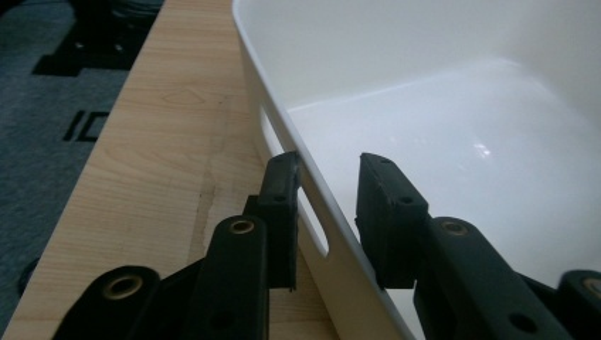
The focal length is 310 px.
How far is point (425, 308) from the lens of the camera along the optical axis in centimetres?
7.2

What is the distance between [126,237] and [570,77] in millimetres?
346

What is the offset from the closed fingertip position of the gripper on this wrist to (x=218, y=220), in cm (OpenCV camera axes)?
(-5.8, 2.2, 6.9)

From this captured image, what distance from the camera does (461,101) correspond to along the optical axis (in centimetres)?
24.8

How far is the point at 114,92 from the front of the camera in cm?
102.2

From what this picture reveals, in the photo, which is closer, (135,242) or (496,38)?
(135,242)

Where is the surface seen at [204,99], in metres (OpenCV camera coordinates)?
(-0.073, -0.054, 0.236)

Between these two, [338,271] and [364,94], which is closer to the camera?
[338,271]

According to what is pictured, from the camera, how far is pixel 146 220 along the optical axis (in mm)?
180

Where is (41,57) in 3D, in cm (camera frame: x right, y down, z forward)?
(-91.9, -40.1, 108.4)

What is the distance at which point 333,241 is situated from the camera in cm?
9.6

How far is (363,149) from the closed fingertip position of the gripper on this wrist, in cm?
11.0

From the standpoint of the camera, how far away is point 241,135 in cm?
21.9

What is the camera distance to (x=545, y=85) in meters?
0.262

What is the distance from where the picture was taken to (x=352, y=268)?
0.089 metres

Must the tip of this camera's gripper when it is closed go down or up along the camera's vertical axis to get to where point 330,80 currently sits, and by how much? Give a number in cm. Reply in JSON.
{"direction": "up", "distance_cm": 7.4}

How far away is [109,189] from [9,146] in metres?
1.008

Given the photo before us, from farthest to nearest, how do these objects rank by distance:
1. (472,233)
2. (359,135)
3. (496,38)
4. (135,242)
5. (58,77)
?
(58,77) → (496,38) → (359,135) → (135,242) → (472,233)

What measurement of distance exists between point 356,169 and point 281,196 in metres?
0.135

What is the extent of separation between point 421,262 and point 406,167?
0.474 ft

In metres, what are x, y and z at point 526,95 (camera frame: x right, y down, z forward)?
(0.190, -0.063, 0.256)

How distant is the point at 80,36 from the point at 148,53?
121.5cm

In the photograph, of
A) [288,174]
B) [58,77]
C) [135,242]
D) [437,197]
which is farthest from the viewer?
[58,77]

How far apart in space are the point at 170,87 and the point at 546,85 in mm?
314

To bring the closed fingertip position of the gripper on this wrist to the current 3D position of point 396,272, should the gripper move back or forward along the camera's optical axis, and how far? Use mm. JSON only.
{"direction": "back", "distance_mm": 36}

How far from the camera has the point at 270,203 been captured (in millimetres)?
75

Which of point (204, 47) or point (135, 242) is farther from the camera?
point (204, 47)
